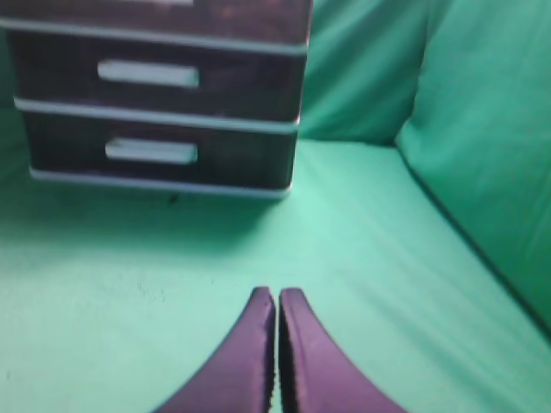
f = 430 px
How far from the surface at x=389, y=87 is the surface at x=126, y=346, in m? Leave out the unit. 0.539
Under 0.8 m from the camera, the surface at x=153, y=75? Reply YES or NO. YES
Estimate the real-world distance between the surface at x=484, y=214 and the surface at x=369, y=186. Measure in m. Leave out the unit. 0.161
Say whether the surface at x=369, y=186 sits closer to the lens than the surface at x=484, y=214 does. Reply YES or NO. NO
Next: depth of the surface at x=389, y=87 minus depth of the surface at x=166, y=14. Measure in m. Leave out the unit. 0.246
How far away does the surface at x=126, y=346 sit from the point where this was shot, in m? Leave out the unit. 0.341
